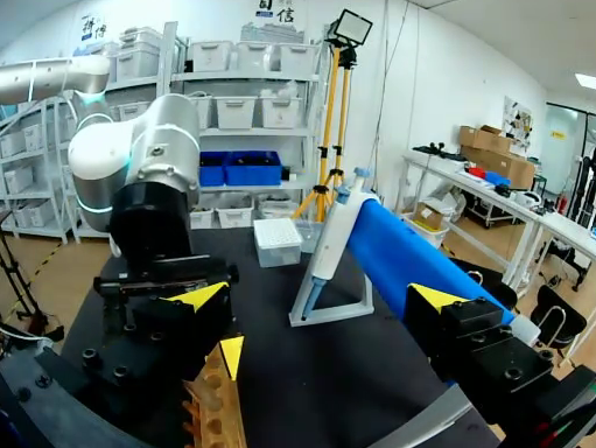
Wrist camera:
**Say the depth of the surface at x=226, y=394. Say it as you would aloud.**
Twenty-two centimetres.

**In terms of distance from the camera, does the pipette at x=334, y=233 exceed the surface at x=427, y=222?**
Nope.

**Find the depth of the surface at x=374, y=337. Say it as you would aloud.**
Forty centimetres.

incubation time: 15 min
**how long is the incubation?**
The incubation is 15 minutes.

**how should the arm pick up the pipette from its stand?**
Grip it gently around the handle and keep it upright, without knocking the tip.

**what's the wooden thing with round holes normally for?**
holding test tubes

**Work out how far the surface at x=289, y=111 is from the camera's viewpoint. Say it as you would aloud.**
One hundred sixty centimetres.

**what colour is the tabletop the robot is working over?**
The tabletop is black.

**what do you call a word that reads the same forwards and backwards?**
It's called a palindrome.

